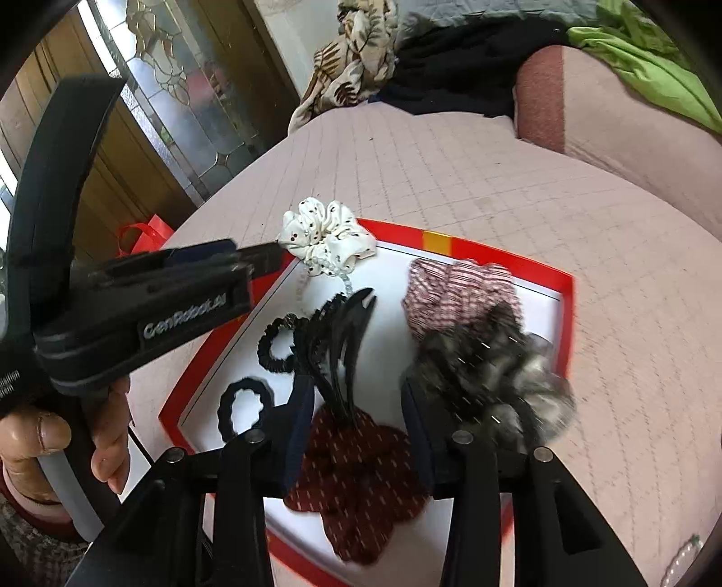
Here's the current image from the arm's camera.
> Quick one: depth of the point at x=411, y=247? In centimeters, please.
It's 24.9 centimetres away.
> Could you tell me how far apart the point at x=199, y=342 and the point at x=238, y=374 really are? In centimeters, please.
About 8.4 centimetres apart.
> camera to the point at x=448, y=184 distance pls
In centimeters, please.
Maybe 31.2 centimetres.
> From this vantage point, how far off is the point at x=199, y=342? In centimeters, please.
Roughly 26.9 centimetres.
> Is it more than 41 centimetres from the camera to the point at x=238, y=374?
No.
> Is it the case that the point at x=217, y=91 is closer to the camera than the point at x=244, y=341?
No.
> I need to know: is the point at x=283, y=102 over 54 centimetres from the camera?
Yes.
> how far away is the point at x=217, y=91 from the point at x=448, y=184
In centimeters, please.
About 91.3 centimetres, straight-line.
